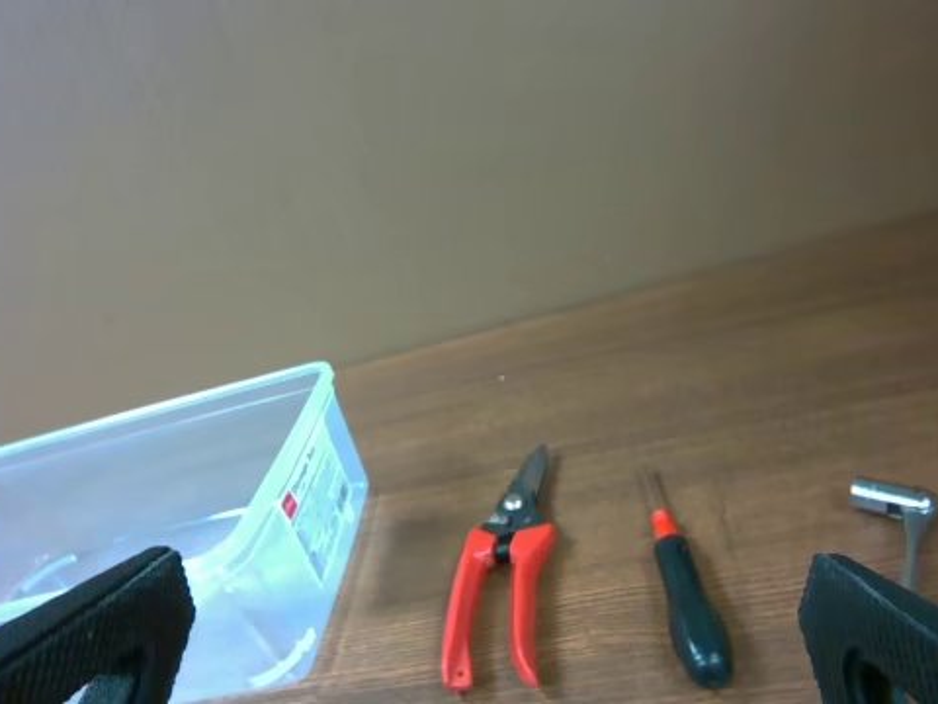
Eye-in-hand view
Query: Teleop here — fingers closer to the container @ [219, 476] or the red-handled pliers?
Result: red-handled pliers
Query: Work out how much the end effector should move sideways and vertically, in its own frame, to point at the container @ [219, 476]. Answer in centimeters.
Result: 20 left / 19 down
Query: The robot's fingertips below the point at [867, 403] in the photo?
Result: yes
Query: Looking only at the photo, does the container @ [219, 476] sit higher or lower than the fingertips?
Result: higher
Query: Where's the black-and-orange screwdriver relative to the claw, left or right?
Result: right
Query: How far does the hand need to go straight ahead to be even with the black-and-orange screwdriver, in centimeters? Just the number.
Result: 12
